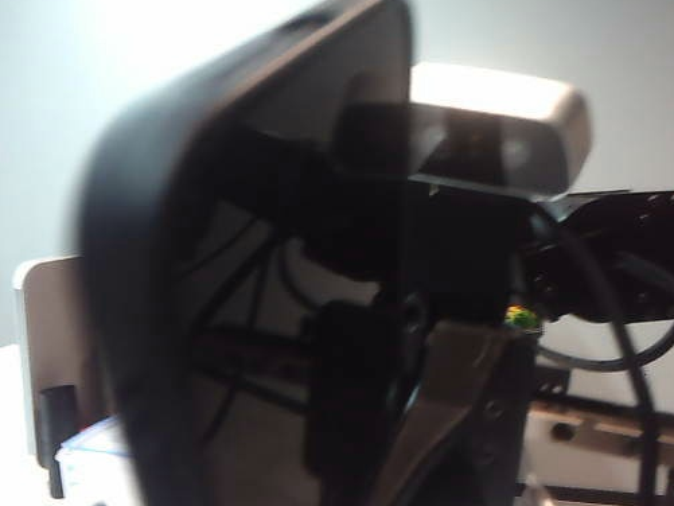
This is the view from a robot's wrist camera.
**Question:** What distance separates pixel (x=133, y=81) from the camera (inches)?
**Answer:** 80.9 inches

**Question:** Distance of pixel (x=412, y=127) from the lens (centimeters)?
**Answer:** 17.0 centimeters

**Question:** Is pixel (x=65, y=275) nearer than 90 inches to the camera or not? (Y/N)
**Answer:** Y

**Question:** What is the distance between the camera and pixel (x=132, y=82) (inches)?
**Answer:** 81.0 inches

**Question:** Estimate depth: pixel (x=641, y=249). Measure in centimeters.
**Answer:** 26.2 centimeters

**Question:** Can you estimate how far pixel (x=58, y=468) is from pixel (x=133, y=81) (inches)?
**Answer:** 57.0 inches

